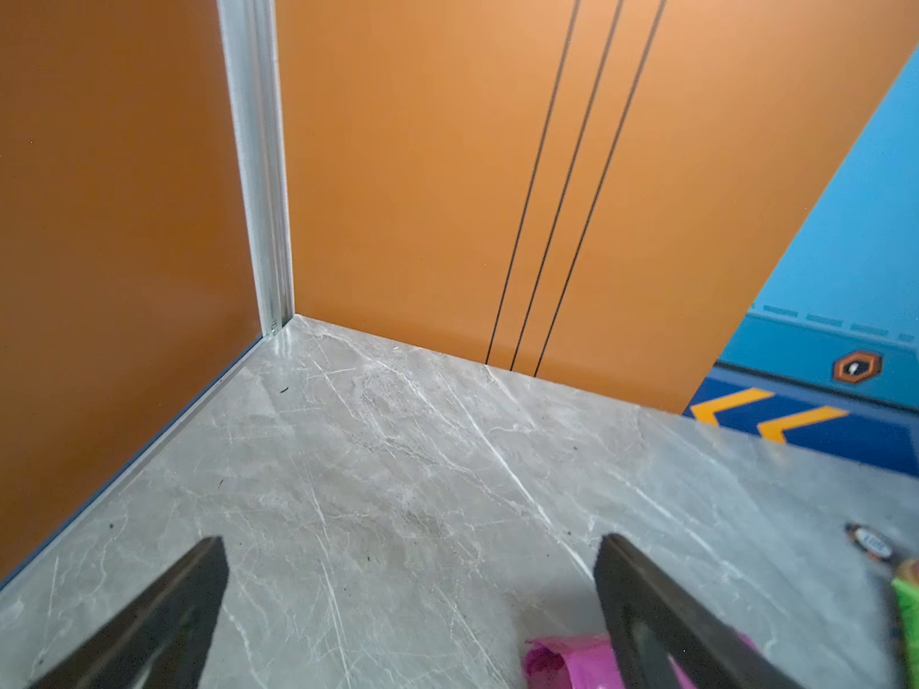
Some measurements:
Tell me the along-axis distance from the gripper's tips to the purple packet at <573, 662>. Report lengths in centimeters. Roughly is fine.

6 centimeters

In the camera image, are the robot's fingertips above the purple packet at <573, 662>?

yes

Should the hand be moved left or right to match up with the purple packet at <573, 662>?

right

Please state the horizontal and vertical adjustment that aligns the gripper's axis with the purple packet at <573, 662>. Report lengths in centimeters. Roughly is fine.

right: 10 centimeters, down: 18 centimeters

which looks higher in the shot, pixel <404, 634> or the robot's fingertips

the robot's fingertips

